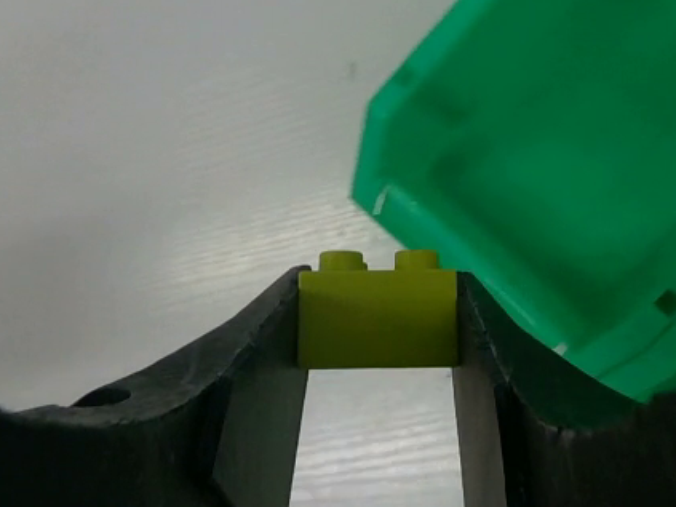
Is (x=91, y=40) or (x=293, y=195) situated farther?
(x=91, y=40)

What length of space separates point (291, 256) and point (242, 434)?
228 mm

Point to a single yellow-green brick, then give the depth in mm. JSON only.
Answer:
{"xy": [377, 312], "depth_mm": 125}

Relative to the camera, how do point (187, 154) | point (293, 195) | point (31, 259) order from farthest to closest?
1. point (31, 259)
2. point (187, 154)
3. point (293, 195)

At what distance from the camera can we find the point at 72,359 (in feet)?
1.209

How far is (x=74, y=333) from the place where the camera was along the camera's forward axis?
0.367m

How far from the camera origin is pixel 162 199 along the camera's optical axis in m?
0.342

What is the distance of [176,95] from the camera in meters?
0.336

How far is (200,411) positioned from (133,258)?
0.291 m

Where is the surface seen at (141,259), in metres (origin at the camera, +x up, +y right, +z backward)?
(-0.003, -0.104, -0.348)

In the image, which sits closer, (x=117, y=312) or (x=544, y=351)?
(x=544, y=351)

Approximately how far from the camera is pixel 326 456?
312 mm

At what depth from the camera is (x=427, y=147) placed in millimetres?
259

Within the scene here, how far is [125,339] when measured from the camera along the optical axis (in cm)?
35.4

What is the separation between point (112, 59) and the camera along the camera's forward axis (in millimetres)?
351

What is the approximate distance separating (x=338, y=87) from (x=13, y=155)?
0.204 meters

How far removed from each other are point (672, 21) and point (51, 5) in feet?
1.081

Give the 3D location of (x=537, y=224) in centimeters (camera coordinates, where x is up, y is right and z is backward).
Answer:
(1.2, 8.7, -26.5)
